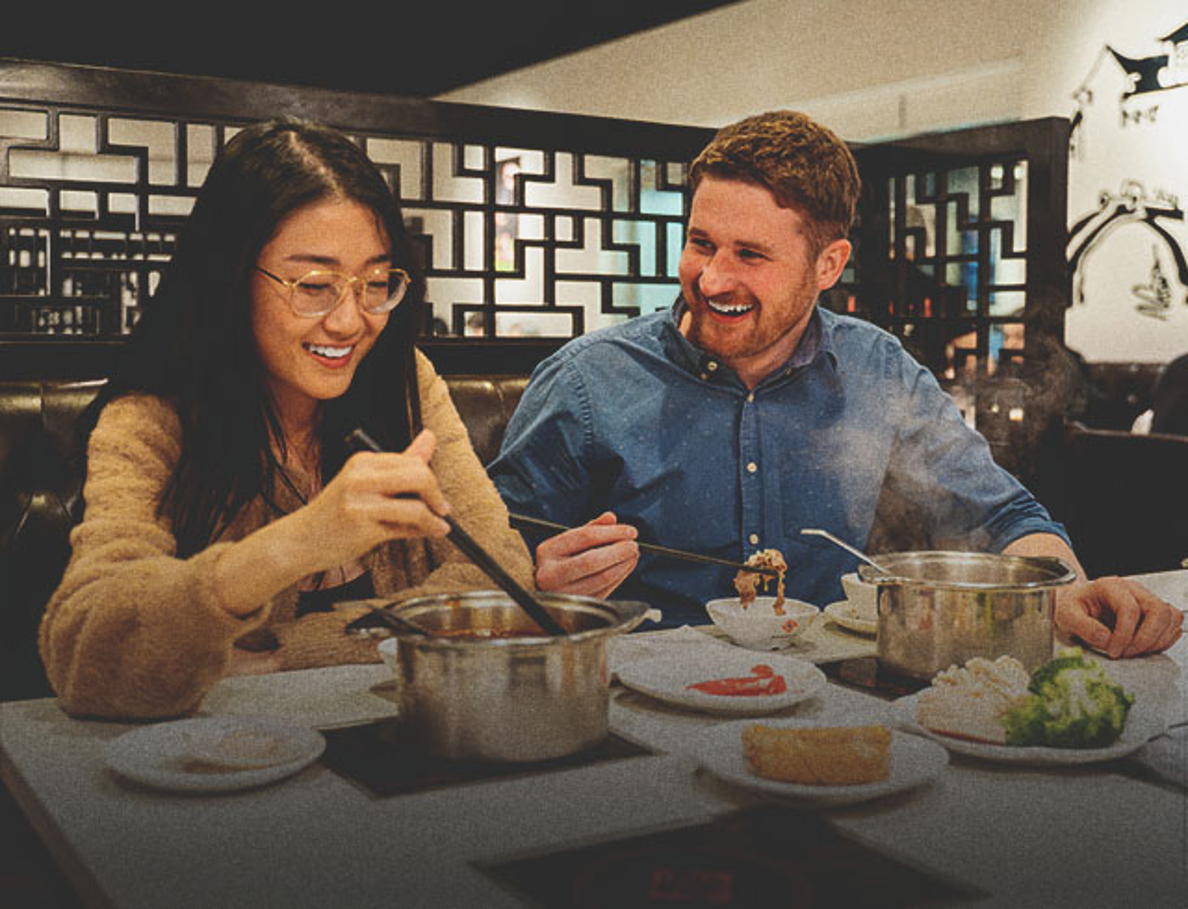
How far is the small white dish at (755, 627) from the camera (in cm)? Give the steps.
Endpoints: (707, 614), (820, 614)
Physical size ≈ 15.4 cm
Apparent size = 820 - 707 = 113 px
Focal length ≈ 1230 px
Distance = focal length · physical size / apparent size = 1230 · 15.4 / 113 = 167.6 cm
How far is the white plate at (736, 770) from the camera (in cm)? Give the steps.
Endpoints: (697, 747), (945, 770)
Physical size ≈ 22.4 cm
Apparent size = √((945 - 697)² + (770 - 747)²) = 249 px
Distance = focal length · physical size / apparent size = 1230 · 22.4 / 249 = 110.7 cm
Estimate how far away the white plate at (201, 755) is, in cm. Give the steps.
Endpoints: (104, 753), (323, 753)
Physical size ≈ 20.4 cm
Apparent size = 323 - 104 = 219 px
Distance = focal length · physical size / apparent size = 1230 · 20.4 / 219 = 114.6 cm
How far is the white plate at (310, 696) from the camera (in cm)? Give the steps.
Endpoints: (203, 712), (392, 695)
Physical size ≈ 21.9 cm
Apparent size = √((392 - 203)² + (712 - 695)²) = 190 px
Distance = focal length · physical size / apparent size = 1230 · 21.9 / 190 = 141.8 cm
